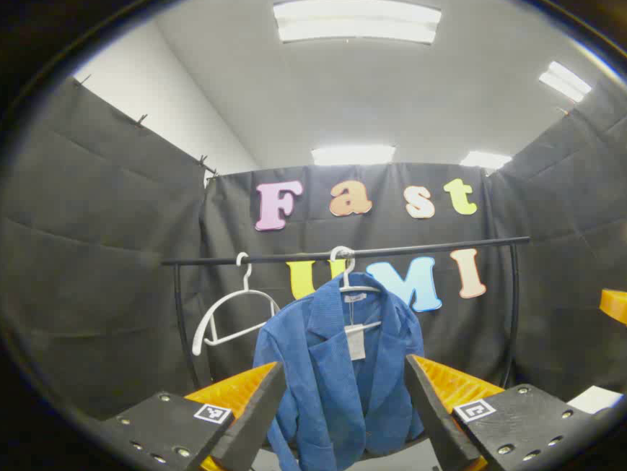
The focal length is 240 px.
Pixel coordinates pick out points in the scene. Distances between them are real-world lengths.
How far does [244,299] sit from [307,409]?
87.9 centimetres

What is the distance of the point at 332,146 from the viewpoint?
281.2 cm

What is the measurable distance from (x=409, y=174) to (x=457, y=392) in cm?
145.9

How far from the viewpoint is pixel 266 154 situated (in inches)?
118.15

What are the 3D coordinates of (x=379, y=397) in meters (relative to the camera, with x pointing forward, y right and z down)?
(0.408, 0.145, 0.446)

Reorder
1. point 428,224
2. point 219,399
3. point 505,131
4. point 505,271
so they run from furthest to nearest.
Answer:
point 505,131
point 428,224
point 505,271
point 219,399

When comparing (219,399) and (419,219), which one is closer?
(219,399)

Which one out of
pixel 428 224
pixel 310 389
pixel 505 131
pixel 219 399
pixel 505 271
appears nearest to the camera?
pixel 219 399

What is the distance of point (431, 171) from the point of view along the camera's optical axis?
1.300 meters

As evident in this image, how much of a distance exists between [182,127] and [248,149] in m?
1.422

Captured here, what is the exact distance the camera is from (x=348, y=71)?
1588mm

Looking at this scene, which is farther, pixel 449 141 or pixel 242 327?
pixel 449 141

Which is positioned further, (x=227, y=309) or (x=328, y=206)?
(x=328, y=206)

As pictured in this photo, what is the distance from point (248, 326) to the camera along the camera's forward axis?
1068 millimetres

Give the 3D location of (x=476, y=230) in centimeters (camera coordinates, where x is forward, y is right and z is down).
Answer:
(111.7, 95.9, -4.1)

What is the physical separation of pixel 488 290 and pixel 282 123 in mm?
2690

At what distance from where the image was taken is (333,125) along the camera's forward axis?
7.885 feet

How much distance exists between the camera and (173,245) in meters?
1.071

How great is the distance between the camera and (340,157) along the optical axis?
2.782m

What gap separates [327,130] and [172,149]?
1.882m

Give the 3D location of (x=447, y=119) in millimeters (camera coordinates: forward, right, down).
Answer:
(1917, 1421, -1486)

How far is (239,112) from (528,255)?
115.44 inches

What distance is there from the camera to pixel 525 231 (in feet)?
2.730
